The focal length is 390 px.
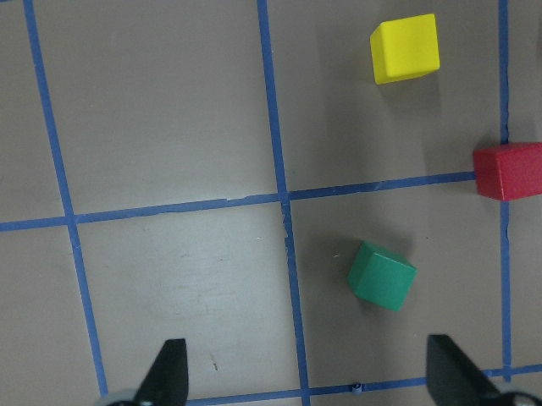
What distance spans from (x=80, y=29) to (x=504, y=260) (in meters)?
0.52

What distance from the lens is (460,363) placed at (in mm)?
121

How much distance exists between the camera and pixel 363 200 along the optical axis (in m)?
0.43

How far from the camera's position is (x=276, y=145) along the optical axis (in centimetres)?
42.1

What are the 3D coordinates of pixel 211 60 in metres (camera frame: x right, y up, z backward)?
(-0.064, 0.149, -0.407)

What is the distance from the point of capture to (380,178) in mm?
426

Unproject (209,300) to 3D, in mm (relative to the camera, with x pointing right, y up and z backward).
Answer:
(-73, -110, -449)

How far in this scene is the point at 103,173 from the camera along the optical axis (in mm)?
426

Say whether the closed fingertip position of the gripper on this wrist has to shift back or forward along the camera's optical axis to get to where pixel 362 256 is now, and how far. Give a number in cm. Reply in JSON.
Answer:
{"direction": "forward", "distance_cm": 25.6}

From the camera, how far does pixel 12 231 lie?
43.7 cm

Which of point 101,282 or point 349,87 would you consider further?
point 101,282

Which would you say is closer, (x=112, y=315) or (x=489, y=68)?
(x=489, y=68)

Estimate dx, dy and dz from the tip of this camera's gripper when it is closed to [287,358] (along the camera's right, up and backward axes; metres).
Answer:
(0.004, -0.123, -0.301)

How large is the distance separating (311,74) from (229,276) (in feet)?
0.78

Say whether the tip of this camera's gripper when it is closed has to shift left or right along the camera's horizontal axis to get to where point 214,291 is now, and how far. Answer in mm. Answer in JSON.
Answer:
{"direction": "left", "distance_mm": 79}

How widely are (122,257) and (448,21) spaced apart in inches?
16.87

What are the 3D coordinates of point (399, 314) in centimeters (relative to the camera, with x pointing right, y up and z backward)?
(14.5, -12.6, -45.1)

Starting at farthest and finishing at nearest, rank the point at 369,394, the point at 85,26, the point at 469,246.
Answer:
1. the point at 369,394
2. the point at 469,246
3. the point at 85,26

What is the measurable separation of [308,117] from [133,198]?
0.21 meters

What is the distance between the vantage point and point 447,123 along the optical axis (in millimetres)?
417

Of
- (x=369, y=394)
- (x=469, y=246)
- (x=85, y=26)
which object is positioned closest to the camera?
(x=85, y=26)

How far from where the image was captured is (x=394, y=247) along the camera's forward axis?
0.44 meters

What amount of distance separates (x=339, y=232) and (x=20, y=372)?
0.41 meters

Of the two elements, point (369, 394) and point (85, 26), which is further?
point (369, 394)

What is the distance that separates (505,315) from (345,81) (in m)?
0.32

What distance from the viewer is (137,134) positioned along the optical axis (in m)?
0.42

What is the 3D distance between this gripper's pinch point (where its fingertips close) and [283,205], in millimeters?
277
